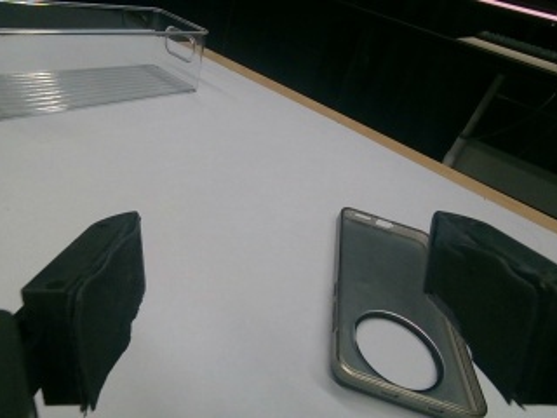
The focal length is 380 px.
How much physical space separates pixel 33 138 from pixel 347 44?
1.443 metres

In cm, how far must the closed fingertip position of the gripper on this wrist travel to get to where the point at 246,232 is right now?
16.7

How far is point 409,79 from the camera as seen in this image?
166.2 centimetres

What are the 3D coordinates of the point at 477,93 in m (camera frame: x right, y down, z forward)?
(0.794, -0.464, 1.573)

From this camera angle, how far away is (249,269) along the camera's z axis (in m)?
0.248

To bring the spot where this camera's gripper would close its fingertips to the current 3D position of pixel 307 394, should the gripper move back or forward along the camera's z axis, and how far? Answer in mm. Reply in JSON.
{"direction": "forward", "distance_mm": 76}

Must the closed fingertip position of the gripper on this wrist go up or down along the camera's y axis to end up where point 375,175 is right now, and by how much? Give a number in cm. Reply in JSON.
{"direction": "up", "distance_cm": 4.5}

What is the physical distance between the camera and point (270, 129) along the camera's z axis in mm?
440

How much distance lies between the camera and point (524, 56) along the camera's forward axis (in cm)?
116.9

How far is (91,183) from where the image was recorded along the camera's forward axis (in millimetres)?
272

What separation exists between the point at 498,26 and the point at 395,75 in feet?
1.263

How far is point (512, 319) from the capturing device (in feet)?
0.240

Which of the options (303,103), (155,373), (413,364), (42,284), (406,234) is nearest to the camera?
(42,284)

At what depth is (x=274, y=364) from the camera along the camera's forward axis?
0.197 meters

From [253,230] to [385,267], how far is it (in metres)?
0.100

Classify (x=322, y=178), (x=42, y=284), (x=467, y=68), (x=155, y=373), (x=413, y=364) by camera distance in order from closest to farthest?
(x=42, y=284) < (x=155, y=373) < (x=413, y=364) < (x=322, y=178) < (x=467, y=68)

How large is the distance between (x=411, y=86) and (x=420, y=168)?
4.478ft

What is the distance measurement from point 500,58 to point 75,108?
41.26 inches

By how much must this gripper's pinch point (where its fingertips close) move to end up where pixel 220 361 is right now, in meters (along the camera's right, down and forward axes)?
(-0.030, 0.069, 0.076)

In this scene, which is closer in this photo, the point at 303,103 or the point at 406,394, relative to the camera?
the point at 406,394

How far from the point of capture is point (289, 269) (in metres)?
0.259

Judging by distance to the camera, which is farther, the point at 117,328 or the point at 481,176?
the point at 481,176

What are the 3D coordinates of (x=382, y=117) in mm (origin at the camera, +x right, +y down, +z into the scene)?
(466, -415, 1757)

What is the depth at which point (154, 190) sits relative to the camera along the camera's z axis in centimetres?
28.6

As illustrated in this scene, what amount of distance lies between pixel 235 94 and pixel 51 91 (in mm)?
227

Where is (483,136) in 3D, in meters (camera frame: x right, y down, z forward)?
(0.846, -0.301, 1.636)

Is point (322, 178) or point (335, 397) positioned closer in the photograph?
point (335, 397)
